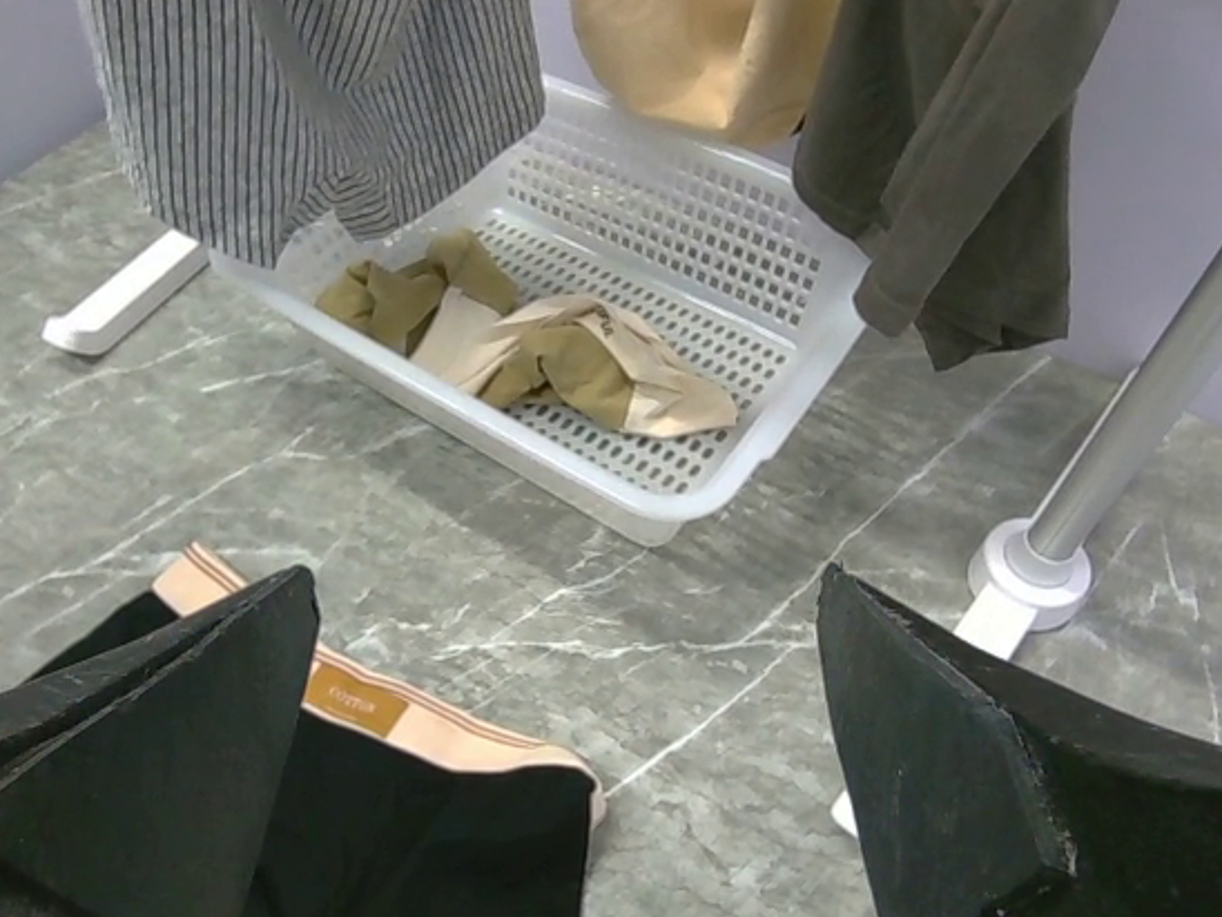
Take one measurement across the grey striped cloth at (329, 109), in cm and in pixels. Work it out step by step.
Physical size ≈ 24.0 cm
Edge pixels: (108, 109), (540, 109)
Size in pixels = 540 − 108 = 432 px
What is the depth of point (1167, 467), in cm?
54.5
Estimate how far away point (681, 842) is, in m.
0.421
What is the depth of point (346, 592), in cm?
49.9
